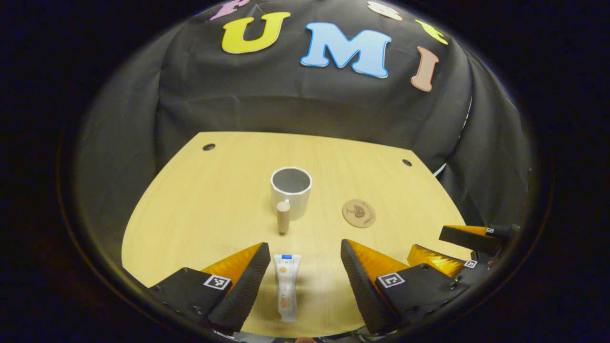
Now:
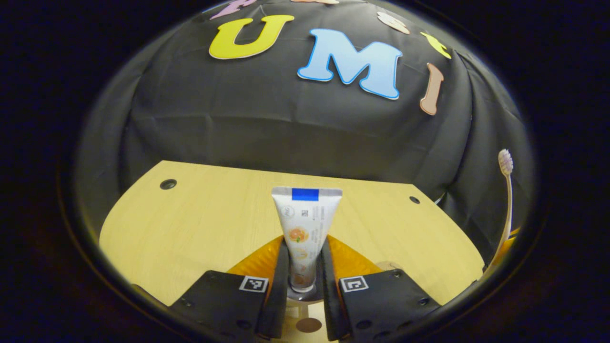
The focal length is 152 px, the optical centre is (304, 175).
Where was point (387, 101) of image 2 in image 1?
[377, 79]
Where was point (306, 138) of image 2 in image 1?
[311, 109]
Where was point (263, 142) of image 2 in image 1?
[279, 114]
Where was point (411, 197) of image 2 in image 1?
[403, 160]
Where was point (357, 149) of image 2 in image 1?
[353, 117]
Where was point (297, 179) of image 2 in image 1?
[306, 141]
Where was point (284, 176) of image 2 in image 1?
[296, 139]
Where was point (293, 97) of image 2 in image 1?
[299, 79]
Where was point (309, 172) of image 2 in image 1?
[315, 135]
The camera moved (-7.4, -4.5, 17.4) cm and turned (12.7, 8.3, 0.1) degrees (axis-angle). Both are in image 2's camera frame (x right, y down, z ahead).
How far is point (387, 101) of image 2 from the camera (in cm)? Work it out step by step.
Match in image 1: (377, 79)
Lens distortion: too large to triangulate
Estimated depth: about 48.1 cm
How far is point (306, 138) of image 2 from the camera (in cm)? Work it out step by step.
Match in image 1: (311, 109)
Lens distortion: too large to triangulate
Estimated depth: about 53.8 cm
